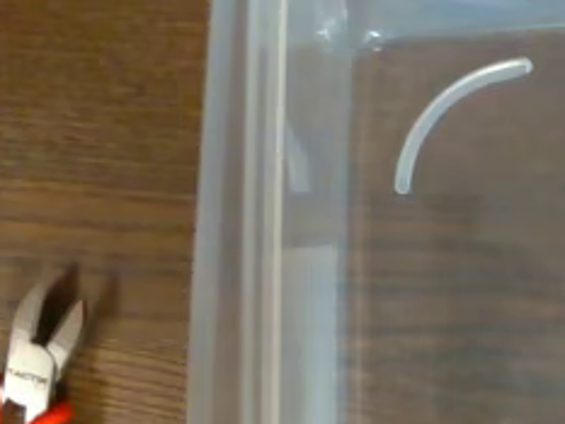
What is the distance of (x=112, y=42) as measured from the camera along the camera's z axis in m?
0.192

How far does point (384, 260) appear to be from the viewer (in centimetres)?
18.3

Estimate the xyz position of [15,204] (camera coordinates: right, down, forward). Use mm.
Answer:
(-68, -2, 193)

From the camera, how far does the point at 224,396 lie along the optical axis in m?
0.182

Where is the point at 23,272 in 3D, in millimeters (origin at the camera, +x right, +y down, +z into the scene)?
(-66, 15, 192)

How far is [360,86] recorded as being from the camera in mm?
185

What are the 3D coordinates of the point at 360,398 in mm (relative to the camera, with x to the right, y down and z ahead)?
(17, 43, 182)

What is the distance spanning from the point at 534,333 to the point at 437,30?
70mm

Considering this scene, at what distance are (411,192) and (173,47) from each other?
0.066 metres

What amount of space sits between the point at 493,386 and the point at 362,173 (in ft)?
0.181

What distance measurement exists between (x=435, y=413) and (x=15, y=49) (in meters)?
0.134

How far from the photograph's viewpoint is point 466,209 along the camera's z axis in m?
0.181

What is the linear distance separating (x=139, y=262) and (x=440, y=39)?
0.086m

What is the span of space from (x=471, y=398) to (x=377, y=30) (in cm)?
8.5

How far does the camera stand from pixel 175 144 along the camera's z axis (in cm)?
18.9

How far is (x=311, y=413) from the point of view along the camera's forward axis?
0.569 feet

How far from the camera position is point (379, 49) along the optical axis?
0.606ft

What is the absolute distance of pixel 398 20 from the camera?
18.4 centimetres
